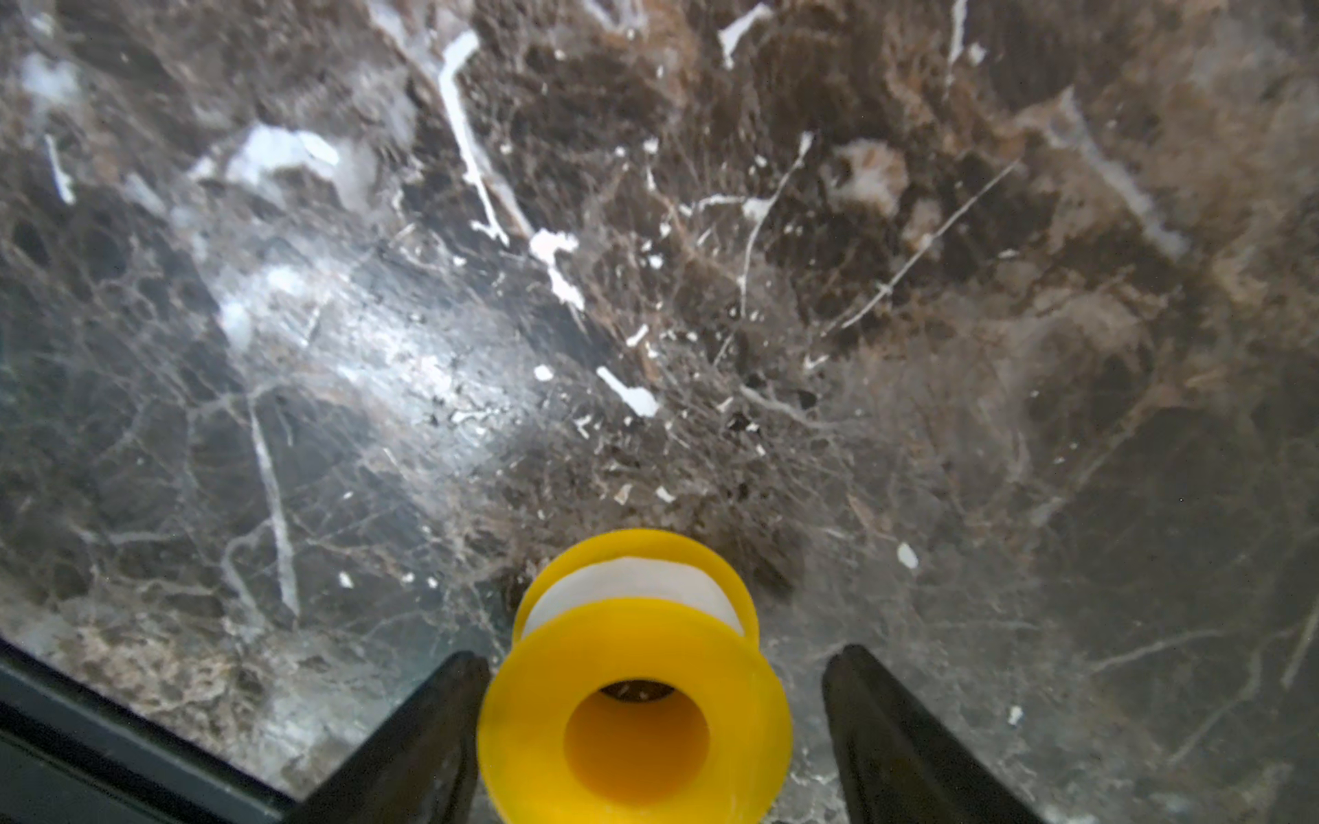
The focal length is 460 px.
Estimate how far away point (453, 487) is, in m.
0.099
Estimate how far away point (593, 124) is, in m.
0.084
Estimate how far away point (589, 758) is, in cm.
9.0
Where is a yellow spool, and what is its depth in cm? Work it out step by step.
Pixel: (584, 757)
Edges: (495, 676), (775, 676)
Size in the image = 775 - 495 = 280 px
True size: about 5.0 cm
Distance = focal length * true size / size in the image = 460 * 5.0 / 280 = 8.2 cm
